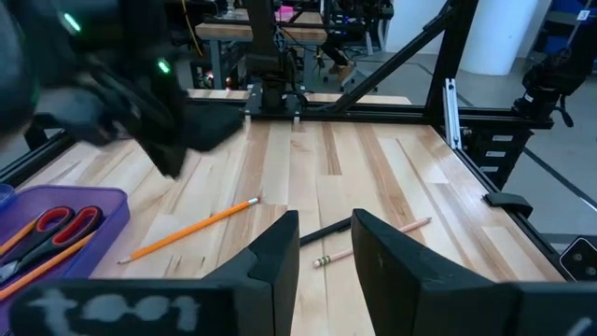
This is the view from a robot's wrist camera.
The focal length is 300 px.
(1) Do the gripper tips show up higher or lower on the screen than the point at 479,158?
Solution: The gripper tips are lower in the image.
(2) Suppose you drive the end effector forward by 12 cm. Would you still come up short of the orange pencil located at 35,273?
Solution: yes
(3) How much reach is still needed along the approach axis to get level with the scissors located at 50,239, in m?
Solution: Something like 0.201 m.
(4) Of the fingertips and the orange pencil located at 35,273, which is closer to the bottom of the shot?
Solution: The orange pencil located at 35,273 is nearer the bottom of the shot than the fingertips.
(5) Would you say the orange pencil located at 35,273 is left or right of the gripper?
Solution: From what I can see, left.
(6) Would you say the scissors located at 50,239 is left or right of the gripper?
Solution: From what I can see, left.
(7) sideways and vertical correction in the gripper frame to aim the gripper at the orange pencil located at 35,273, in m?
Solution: It's 0.284 m left and 0.150 m down in the gripper's frame.
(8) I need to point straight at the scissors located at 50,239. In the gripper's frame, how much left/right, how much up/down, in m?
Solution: Aligning the claw with the scissors located at 50,239 in gripper coordinates takes 0.301 m left and 0.138 m down.
